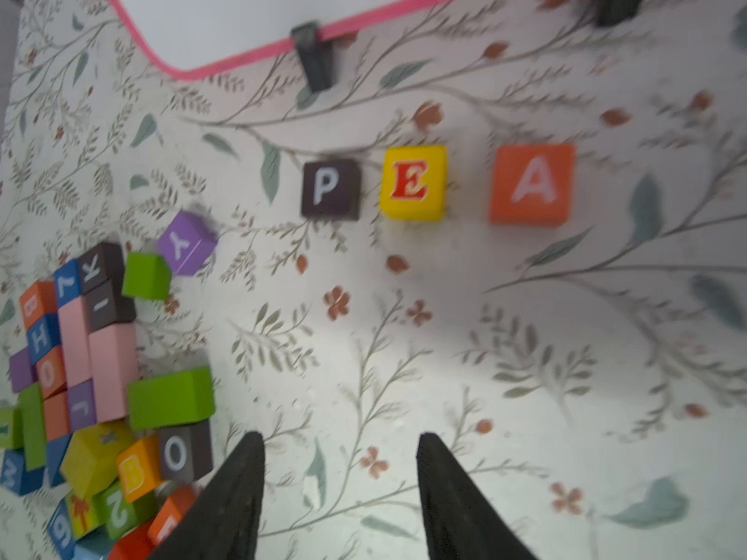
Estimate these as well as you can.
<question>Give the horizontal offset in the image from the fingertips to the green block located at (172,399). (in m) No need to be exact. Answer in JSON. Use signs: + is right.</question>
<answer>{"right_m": -0.11}</answer>
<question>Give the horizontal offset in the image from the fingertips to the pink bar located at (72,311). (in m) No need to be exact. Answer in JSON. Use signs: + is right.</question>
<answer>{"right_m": -0.21}</answer>
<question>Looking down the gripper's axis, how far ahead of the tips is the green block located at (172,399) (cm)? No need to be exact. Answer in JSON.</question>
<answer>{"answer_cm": 8}</answer>
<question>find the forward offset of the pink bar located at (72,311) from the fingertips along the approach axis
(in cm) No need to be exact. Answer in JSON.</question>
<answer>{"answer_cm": 14}</answer>
